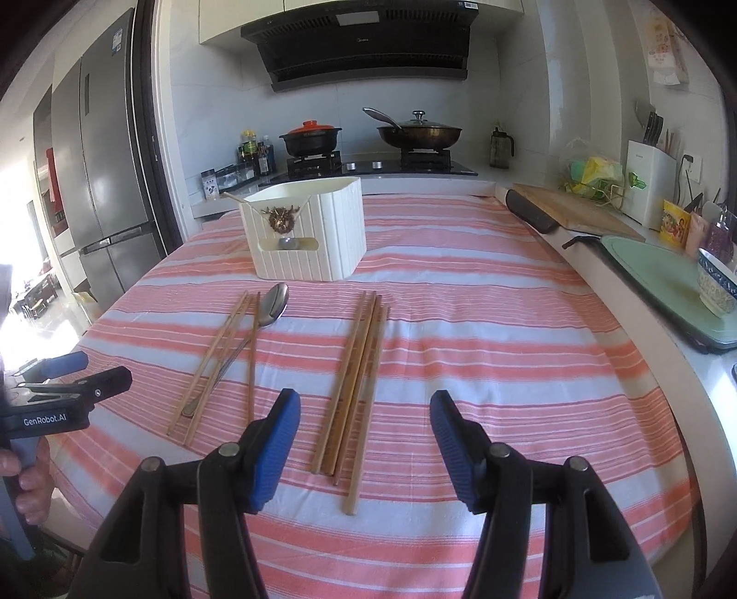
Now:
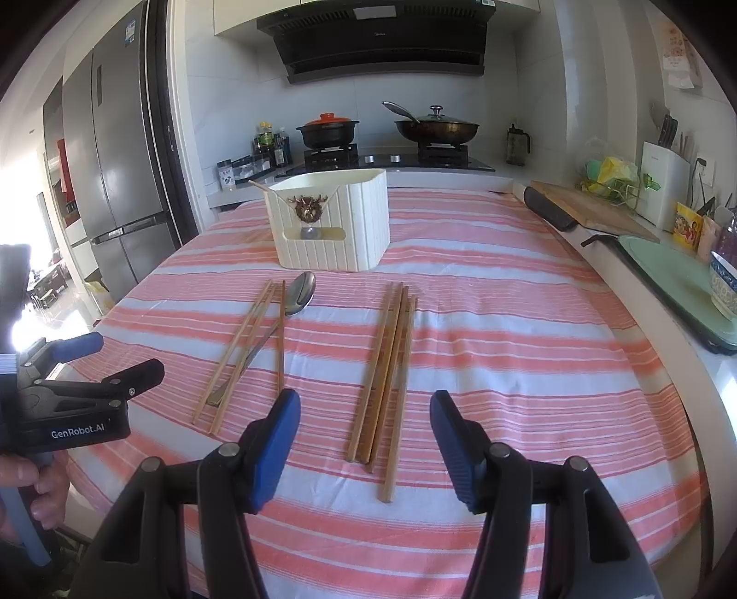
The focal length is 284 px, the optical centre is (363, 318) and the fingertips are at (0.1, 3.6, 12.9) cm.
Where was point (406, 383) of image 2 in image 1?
[373, 394]
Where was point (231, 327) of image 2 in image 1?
[206, 339]
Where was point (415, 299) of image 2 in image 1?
[387, 308]
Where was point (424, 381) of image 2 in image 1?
[392, 392]
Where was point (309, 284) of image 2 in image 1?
[282, 295]
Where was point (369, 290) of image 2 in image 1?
[342, 300]
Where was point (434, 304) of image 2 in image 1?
[407, 312]
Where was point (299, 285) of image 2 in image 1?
[272, 296]
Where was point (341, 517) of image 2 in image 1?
[304, 528]
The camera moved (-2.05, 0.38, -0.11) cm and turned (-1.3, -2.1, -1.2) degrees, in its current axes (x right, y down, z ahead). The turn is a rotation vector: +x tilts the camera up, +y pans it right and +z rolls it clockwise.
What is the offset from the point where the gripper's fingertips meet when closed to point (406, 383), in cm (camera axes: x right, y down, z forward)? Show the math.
Match in image 1: (373, 394)
Lens distortion: small
Corrected for the turn = (373, 394) rotated by (1.3, 2.1, 1.2) degrees = (382, 388)
Disparity in x = 382 - 406 = -24 px
Pixels from centre = 382 - 363 = 19 px
Depth = (focal length * move right - pixels from centre * move ahead) / disparity = (284 * (-2.05) - 19 * (-0.11)) / (-24) = (-582.2 - (-2.09)) / (-24) = -580.11 / (-24) = 24.2 cm
Right of the camera ~ 3.7 cm
Down from the camera ~ 5.7 cm
Offset = (right, down, depth) - fingertips = (3.7, 5.7, 24.2) - (0.1, 3.6, 12.9) = (3.6, 2.1, 11.3) cm
Would closing now pinch that exact spot? no
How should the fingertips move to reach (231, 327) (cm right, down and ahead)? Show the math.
Match in image 1: (206, 339)
Lens distortion: too large to triangulate
Depth ~ 31.6 cm
Right of the camera ~ -16.1 cm
Down from the camera ~ 1.1 cm
Offset = (right, down, depth) - fingertips = (-16.1, 1.1, 31.6) - (0.1, 3.6, 12.9) = (-16.2, -2.5, 18.7) cm
Would closing now pinch that exact spot? no
